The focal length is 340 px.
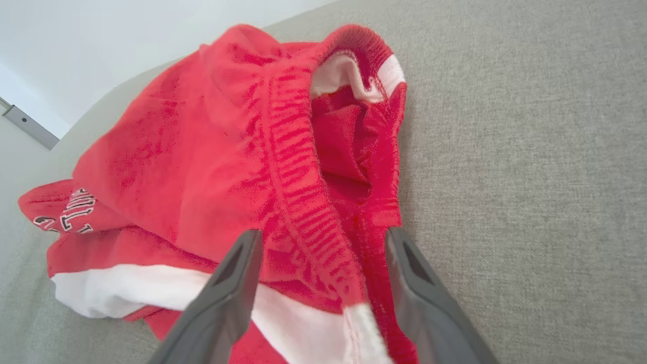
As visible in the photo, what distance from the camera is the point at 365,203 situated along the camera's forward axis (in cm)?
16.8

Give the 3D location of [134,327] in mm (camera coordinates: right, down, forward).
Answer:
(-117, 89, 200)

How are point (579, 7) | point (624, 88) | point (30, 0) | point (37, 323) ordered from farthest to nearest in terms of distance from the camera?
point (30, 0), point (37, 323), point (579, 7), point (624, 88)

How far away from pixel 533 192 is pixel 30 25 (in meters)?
1.096

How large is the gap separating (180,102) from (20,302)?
0.238m

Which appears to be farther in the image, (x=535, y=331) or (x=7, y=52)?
(x=7, y=52)

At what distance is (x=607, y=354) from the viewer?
9.6 cm

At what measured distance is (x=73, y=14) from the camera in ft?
2.541

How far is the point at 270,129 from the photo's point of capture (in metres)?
0.142

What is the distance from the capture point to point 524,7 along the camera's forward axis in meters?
0.228

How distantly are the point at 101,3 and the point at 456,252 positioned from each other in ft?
2.853

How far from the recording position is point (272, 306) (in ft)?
0.442

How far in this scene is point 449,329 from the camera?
2.69 inches

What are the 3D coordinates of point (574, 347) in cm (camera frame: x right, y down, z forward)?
(8.4, 5.5, 10.1)

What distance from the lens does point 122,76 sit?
0.859m

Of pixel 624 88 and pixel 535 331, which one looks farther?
pixel 624 88

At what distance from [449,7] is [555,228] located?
0.207m
